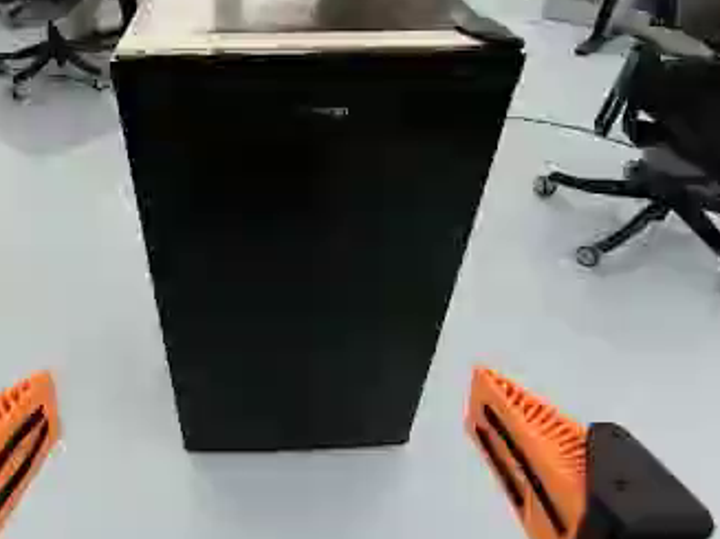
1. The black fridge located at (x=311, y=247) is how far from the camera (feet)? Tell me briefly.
Measured from the camera, the black fridge located at (x=311, y=247) is 2.5 ft away.
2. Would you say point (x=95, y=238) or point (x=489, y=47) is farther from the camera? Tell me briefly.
Of the pair point (x=95, y=238) and point (x=489, y=47), the one farther out is point (x=95, y=238).
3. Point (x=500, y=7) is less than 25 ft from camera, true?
yes
